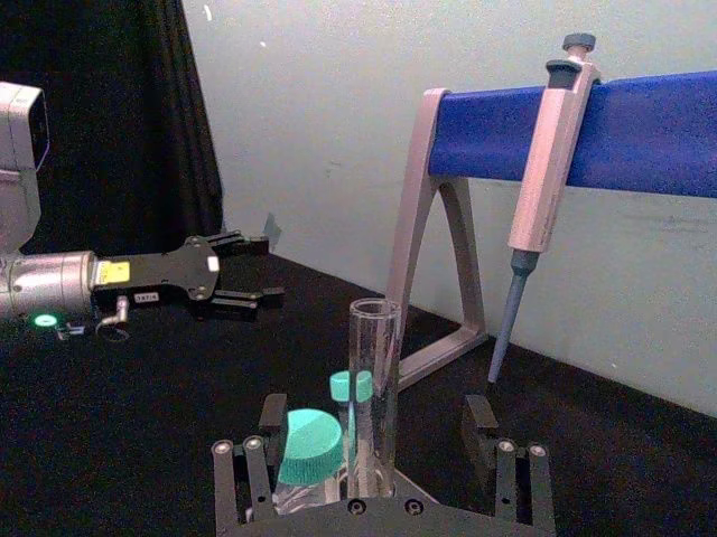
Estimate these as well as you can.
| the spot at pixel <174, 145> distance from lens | 91.7 cm |
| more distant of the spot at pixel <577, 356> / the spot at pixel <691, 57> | the spot at pixel <577, 356> |
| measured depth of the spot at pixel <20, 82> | 75.6 cm |
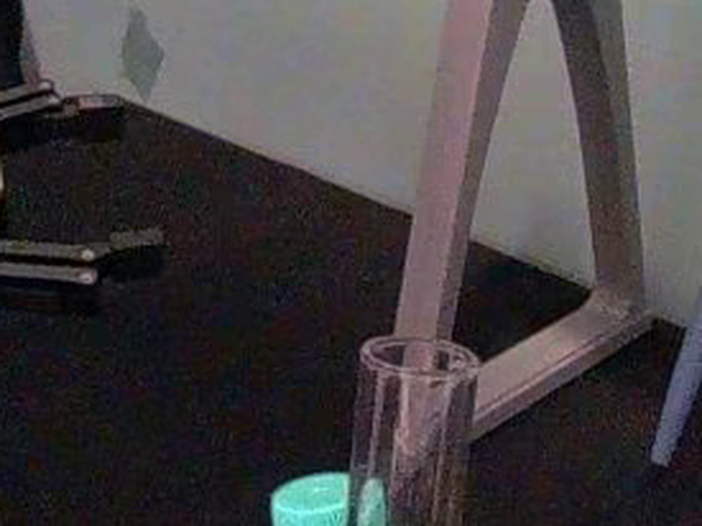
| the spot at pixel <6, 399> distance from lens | 46.4 cm |
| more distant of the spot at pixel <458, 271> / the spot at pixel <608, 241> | the spot at pixel <608, 241> |
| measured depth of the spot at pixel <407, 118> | 60.9 cm |
